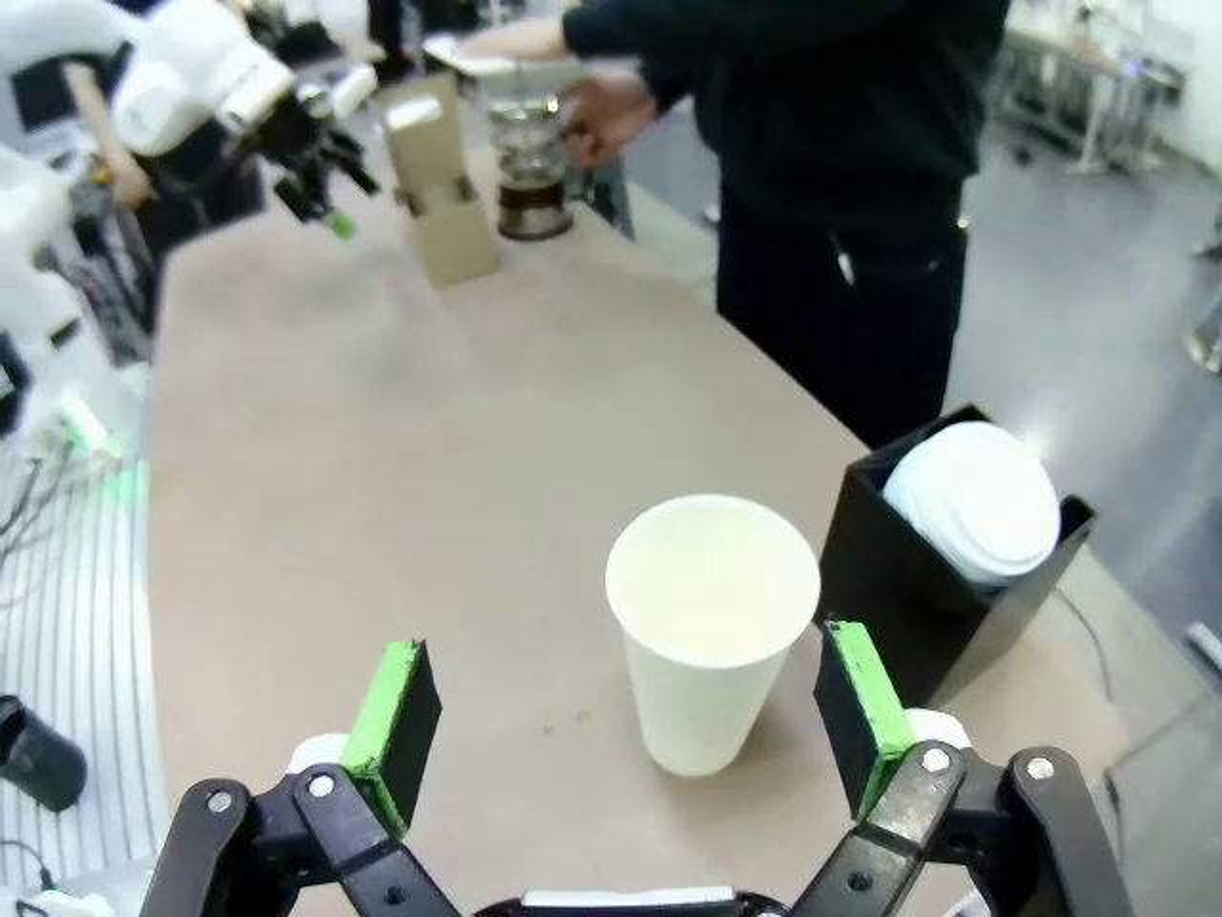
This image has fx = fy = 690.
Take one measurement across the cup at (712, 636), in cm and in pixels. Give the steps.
True size ≈ 8.2 cm
Endpoints: (605, 579), (778, 672)
Apparent size = √((778 - 605)² + (672 - 579)²) = 196 px
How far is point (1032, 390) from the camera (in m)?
1.977
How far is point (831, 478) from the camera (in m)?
0.539
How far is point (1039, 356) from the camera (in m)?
2.094
